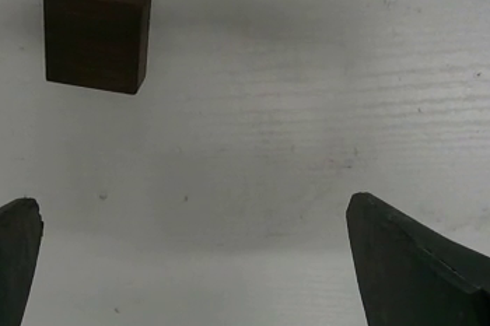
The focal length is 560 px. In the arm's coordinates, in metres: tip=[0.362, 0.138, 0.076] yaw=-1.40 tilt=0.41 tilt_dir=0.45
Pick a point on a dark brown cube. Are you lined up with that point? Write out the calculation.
Dark brown cube: at (95, 25)
Going straight down, the gripper lands at: (215, 124)
Gap right in the picture ≈ -0.033 m
Gap up in the picture ≈ 0.039 m
Picture right, in the arm's axes = (cos(yaw), sin(yaw)) = (cos(-1.40), sin(-1.40)) = (0.170, -0.985)
Picture up, in the arm's axes = (-sin(yaw), cos(yaw)) = (0.985, 0.170)
Move = gap right · picture right + gap up · picture up = -0.033 · (0.170, -0.985) + 0.039 · (0.985, 0.170) = (0.033, 0.039) m
Goal = tip + move = (0.362, 0.138) + (0.033, 0.039) = (0.395, 0.177) m
Length of the move = √(0.033² + 0.039²) = 0.051 m
Lined up (within 0.02 m)? 0.051 ≥ 0.02, so no
